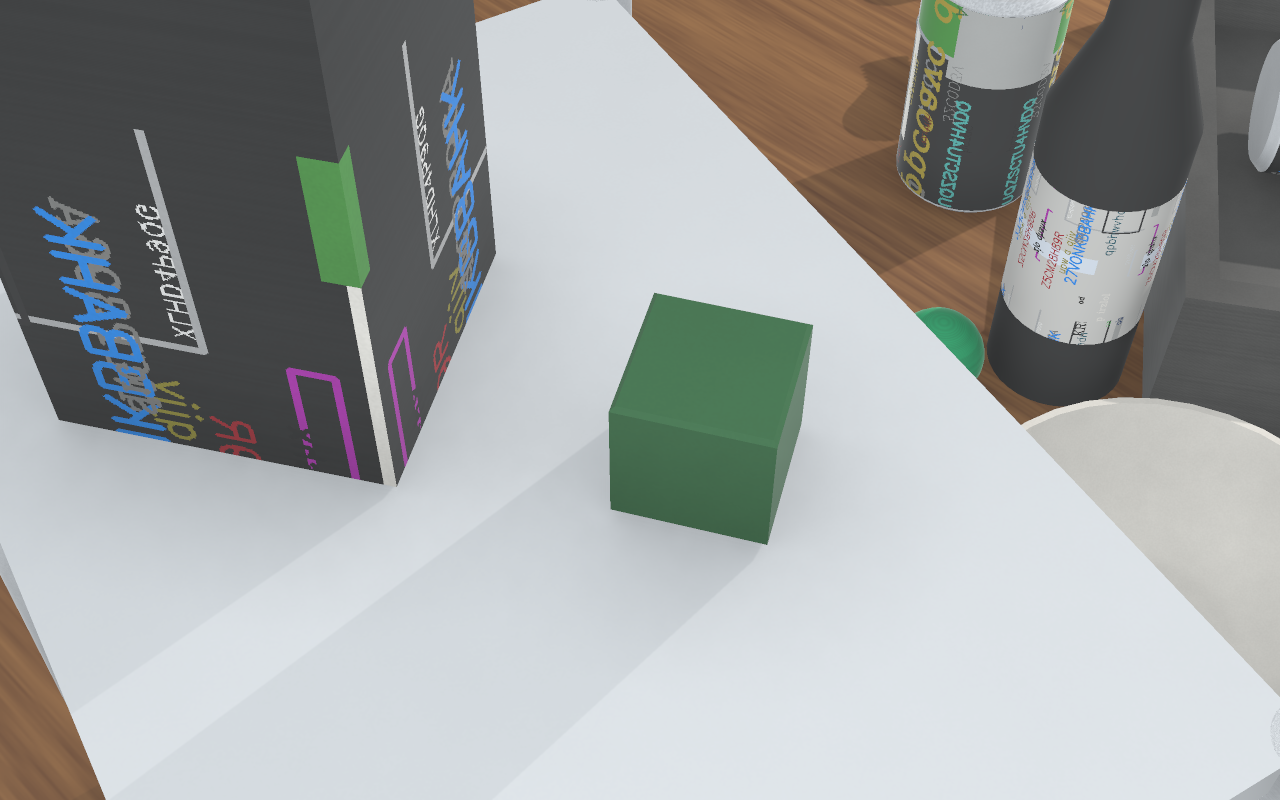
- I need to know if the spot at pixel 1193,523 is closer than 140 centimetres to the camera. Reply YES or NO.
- YES
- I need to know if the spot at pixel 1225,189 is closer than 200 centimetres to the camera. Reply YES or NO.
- YES
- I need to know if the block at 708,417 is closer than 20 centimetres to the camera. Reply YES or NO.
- NO
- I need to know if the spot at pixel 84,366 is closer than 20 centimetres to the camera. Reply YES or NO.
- NO
